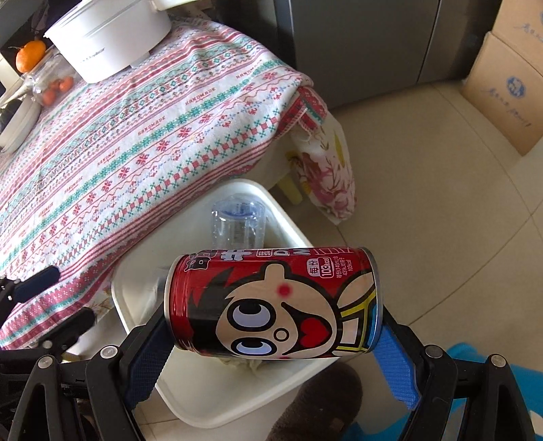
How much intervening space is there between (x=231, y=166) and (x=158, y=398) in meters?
0.543

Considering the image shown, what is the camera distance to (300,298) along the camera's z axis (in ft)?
0.251

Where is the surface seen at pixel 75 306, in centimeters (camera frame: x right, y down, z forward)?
(-25.1, 9.9, 23.8)

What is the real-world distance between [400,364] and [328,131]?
305 millimetres

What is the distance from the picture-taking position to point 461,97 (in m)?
0.626

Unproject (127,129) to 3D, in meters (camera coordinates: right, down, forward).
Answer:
(-0.196, -0.134, 0.283)

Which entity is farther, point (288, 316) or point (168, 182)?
point (168, 182)

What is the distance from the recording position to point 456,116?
0.597 meters

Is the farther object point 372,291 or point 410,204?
point 410,204

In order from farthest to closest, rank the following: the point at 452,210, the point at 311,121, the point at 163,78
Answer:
the point at 452,210
the point at 163,78
the point at 311,121

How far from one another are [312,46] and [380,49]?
193 millimetres

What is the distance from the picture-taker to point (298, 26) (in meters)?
0.342

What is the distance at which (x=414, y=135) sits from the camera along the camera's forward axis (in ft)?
1.903

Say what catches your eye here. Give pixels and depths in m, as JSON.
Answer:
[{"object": "red cartoon drink can", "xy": [275, 301], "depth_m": 0.076}]

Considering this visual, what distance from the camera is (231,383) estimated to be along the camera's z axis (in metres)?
0.235

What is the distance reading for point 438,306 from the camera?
0.443m

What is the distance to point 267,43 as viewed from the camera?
0.469 meters

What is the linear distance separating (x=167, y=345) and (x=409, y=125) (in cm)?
74.1
